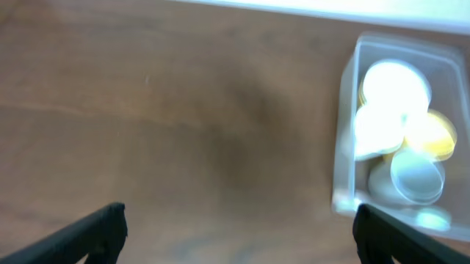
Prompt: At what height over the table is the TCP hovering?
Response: 31.9 centimetres

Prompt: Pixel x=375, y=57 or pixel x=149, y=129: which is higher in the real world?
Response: pixel x=375, y=57

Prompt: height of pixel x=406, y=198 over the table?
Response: 7.9 centimetres

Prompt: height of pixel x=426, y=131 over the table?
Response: 7.6 centimetres

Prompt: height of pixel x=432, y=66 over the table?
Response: 6.5 centimetres

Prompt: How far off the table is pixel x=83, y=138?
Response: 0.0 centimetres

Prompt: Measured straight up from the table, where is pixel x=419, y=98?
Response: 7.0 centimetres

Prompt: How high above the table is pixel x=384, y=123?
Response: 8.9 centimetres

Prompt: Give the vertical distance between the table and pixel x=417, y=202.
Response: 7.9 centimetres

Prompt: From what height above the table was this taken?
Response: 42.0 centimetres

